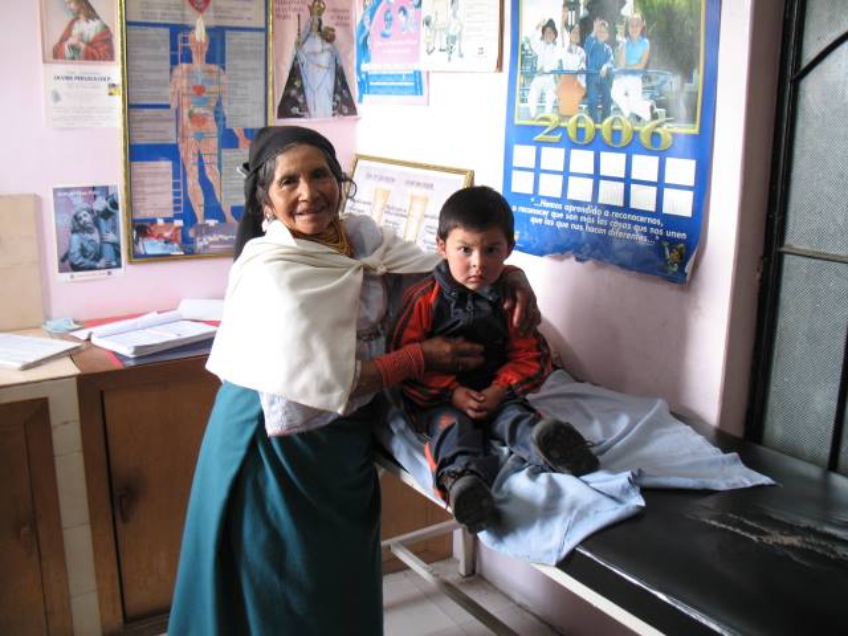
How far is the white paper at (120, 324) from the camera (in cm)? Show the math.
Edge pixels: (75, 337), (180, 312)
Actual span ≈ 33.5 cm
Span in the image = √((180 − 75)² + (337 − 312)²) = 108 px
Focal length ≈ 850 px
Distance = focal length × actual span ÷ span in the image = 850 × 33.5 ÷ 108 = 263.7 cm
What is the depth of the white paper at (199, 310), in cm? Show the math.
Edge pixels: (176, 309), (222, 310)
Actual span ≈ 15.3 cm
Span in the image = √((222 − 176)² + (310 − 309)²) = 46 px
Distance = focal length × actual span ÷ span in the image = 850 × 15.3 ÷ 46 = 282.7 cm
